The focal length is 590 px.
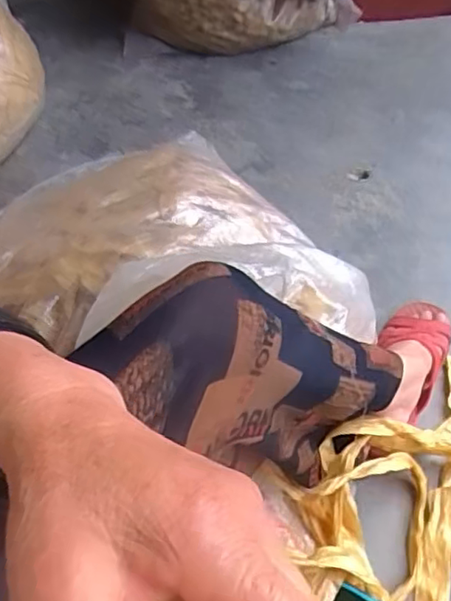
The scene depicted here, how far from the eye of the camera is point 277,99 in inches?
47.47

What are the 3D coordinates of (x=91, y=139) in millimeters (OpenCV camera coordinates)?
(-259, -310, 1131)

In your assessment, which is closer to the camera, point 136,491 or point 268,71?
point 136,491

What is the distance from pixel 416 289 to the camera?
90.0 cm

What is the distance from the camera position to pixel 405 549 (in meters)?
0.662

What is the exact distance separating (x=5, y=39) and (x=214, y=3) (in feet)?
1.394

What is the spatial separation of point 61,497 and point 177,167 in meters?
0.766

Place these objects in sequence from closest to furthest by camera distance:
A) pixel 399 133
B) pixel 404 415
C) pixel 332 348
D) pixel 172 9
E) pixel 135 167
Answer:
pixel 332 348 → pixel 404 415 → pixel 135 167 → pixel 399 133 → pixel 172 9

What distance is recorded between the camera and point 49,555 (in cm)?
15.2

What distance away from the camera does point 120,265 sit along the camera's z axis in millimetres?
718

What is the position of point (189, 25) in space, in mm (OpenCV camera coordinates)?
(-77, -581, 1237)

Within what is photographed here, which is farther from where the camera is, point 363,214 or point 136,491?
point 363,214

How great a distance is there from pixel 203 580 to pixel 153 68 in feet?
4.197

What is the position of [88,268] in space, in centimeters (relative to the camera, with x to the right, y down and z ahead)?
(-17.3, -4.1, 74.5)

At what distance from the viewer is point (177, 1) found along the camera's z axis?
1.222 m

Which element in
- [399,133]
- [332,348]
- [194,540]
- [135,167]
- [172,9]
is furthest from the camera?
[172,9]

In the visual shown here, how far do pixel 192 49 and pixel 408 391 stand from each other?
37.77 inches

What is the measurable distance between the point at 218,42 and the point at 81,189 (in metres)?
0.574

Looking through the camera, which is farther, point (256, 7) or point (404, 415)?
point (256, 7)

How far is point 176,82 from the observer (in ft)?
4.071

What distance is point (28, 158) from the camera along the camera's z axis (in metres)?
1.111

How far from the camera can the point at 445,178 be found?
1.037 metres

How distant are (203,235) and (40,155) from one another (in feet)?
1.618
